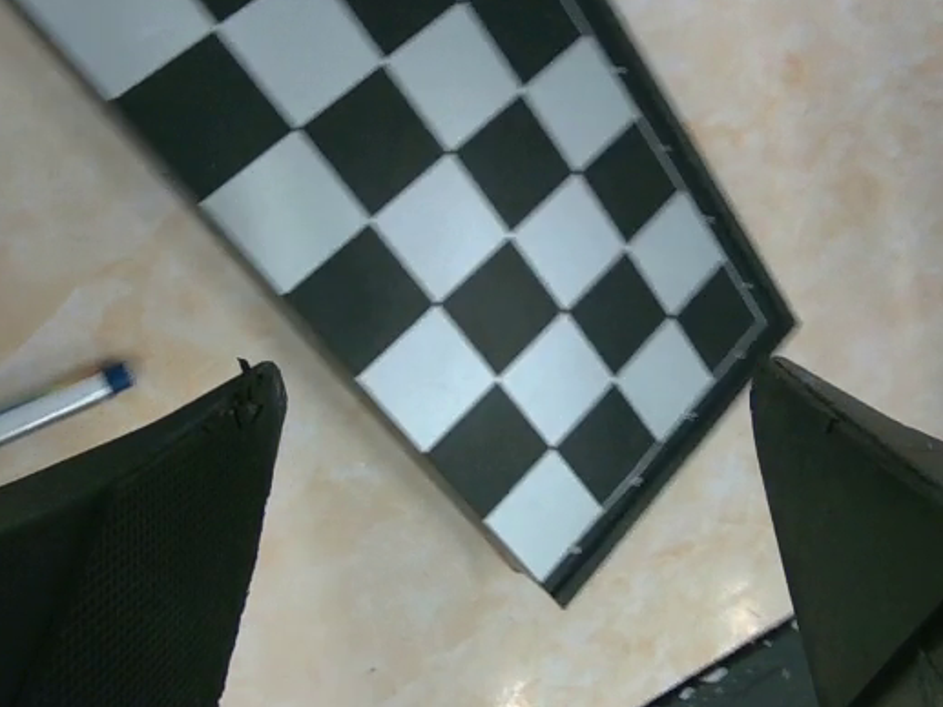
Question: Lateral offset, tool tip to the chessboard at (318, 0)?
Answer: 6.2 cm to the left or so.

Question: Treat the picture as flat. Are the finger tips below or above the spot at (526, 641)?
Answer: The finger tips appear above the spot at (526, 641) in the picture.

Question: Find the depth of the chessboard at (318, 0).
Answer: Its depth is about 23.7 cm.

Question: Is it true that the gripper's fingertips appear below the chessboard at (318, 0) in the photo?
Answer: Yes.

